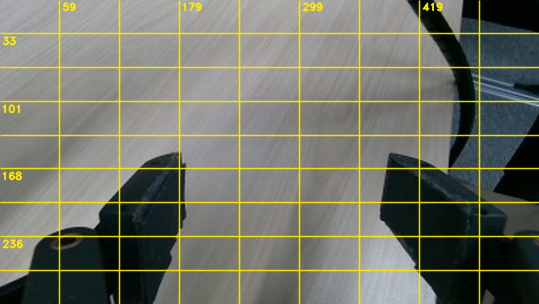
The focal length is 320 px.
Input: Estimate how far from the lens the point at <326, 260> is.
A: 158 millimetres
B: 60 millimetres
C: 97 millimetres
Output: A
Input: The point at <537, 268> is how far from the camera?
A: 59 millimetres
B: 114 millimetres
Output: A
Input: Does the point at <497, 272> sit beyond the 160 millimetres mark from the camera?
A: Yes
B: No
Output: B
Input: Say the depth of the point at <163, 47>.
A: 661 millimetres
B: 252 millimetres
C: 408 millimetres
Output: B
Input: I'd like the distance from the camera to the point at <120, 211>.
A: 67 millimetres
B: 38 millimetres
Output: A
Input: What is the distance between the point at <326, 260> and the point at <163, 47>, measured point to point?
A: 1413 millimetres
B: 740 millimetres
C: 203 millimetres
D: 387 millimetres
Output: C
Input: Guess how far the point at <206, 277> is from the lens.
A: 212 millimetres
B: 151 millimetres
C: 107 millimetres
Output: B
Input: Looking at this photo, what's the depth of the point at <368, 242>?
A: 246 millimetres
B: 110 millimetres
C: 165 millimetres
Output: C
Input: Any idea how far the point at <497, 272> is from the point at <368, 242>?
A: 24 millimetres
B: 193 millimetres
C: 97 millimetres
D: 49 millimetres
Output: C
